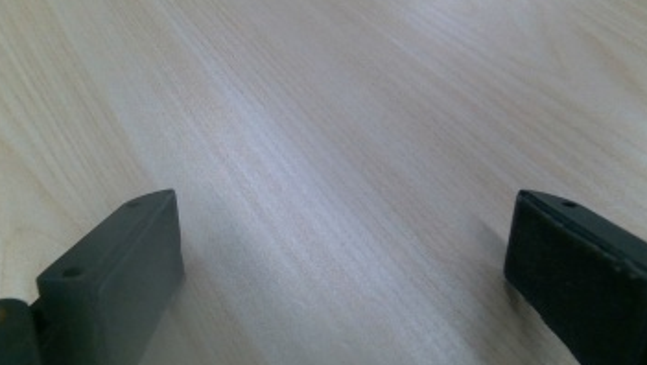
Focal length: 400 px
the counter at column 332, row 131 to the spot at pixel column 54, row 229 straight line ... 8.2 cm.
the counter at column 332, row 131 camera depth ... 12.2 cm.
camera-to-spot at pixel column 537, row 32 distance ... 14.5 cm.
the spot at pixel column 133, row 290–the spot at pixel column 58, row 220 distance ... 5.7 cm.
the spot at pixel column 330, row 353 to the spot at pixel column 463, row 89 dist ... 9.1 cm.
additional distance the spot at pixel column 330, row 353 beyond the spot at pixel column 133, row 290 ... 2.6 cm.
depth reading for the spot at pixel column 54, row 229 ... 10.4 cm.
